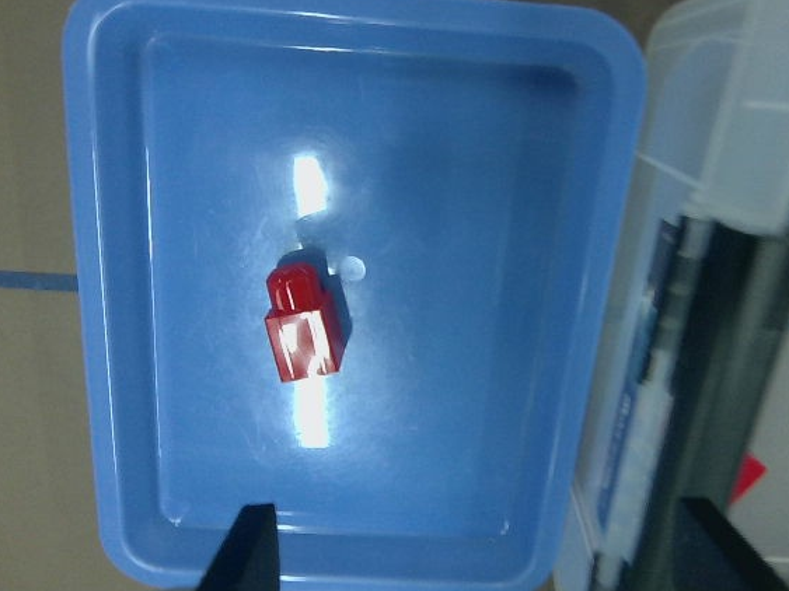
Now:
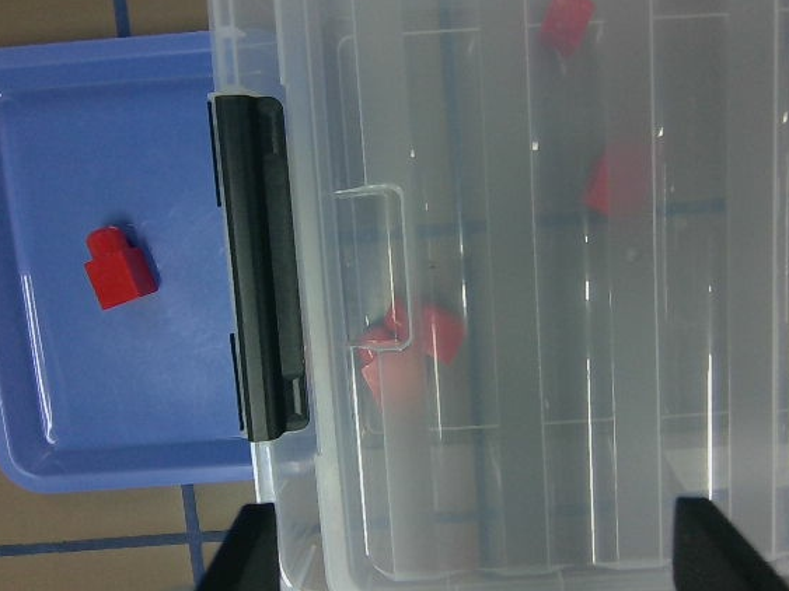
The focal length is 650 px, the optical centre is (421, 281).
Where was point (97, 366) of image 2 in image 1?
[244, 433]
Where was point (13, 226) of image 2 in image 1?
[148, 235]
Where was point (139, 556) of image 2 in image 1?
out of view
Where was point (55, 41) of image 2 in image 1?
out of view
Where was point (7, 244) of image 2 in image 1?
[139, 262]
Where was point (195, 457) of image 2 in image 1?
[362, 562]
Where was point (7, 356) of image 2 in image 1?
[128, 418]
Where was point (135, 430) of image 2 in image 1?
[282, 516]
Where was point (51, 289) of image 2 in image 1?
[193, 328]
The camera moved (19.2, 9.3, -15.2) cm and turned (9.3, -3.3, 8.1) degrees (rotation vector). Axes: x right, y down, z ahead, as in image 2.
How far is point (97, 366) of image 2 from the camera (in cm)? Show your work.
Match in image 1: (244, 433)
Lens distortion: small
With the camera's turn undone = (244, 433) rotated by (-9.3, 3.3, -8.1) degrees = (307, 569)
Shift in x = 307 − 97 = 210 px
Pixels from centre = 307 − 421 = -114 px
Depth = (focal length × move right − pixels from centre × move ahead) ÷ shift = (650 × 19.2 − (-114) × (-15.2)) ÷ 210 = (12480 − 1732.8) ÷ 210 = 10747.2 ÷ 210 = 51.2 cm
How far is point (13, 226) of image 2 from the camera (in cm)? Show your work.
Match in image 1: (148, 235)
Lens distortion: small
With the camera's turn undone = (148, 235) rotated by (-9.3, 3.3, -8.1) degrees = (193, 376)
Shift in x = 193 − 13 = 180 px
Pixels from centre = 193 − 421 = -228 px
Depth = (focal length × move right − pixels from centre × move ahead) ÷ shift = (650 × 19.2 − (-228) × (-15.2)) ÷ 180 = (12480 − 3465.6) ÷ 180 = 9014.4 ÷ 180 = 50.1 cm
